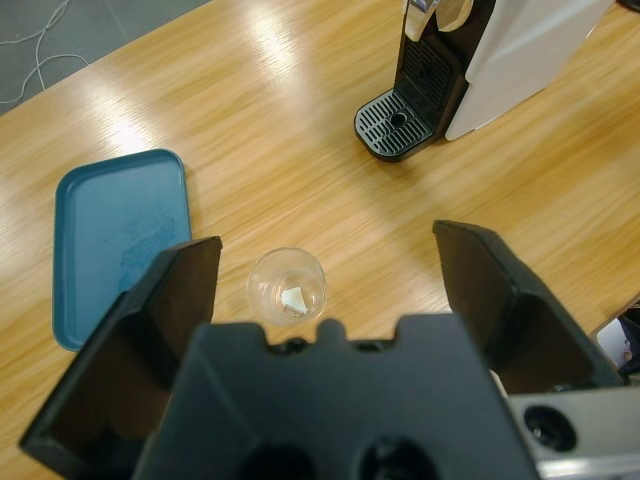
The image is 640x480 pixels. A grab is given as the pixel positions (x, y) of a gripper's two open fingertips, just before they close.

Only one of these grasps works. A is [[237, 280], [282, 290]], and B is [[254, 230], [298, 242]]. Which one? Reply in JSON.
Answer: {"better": "A", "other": "slips"}

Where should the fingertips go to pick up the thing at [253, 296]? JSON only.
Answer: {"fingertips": [[260, 323], [320, 254]]}

